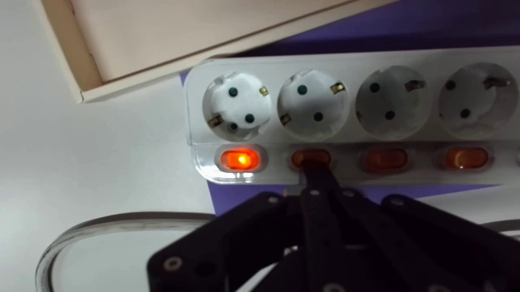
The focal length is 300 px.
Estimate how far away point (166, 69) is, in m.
0.194
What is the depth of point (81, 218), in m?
0.237
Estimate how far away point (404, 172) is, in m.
0.165
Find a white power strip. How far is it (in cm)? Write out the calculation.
Pixel: (425, 102)
Endpoints: (352, 53), (354, 183)
Apparent size = √((354 - 352)² + (183 - 53)²) = 130 px
Physical size ≈ 7.0 cm
Distance = focal length × physical size / apparent size = 300 × 7.0 / 130 = 16.2 cm
